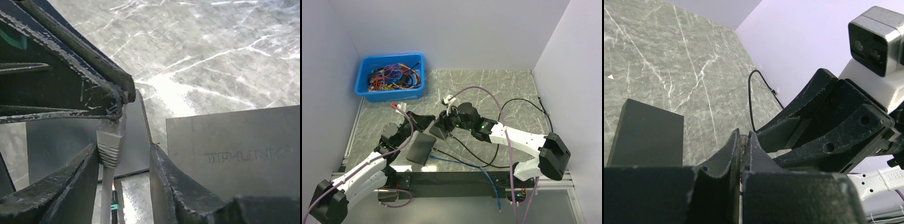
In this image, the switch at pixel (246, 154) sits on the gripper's right.
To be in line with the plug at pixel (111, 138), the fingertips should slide 0.2 inches to the left.
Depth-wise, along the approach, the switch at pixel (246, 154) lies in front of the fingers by 2.8 inches.
